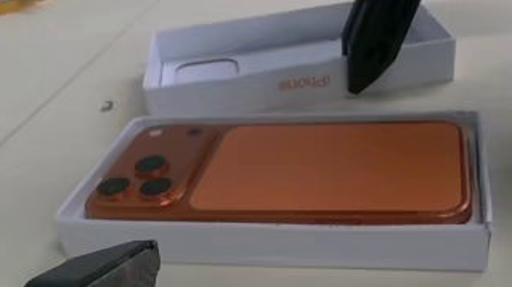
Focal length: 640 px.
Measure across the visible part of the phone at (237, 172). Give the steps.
Physical size: about 15.9 cm
Edge pixels: (106, 172), (471, 172)
Size in pixels = 471 - 106 = 365 px
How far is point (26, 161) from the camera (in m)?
0.354
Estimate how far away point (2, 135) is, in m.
0.384
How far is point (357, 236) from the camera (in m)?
0.246
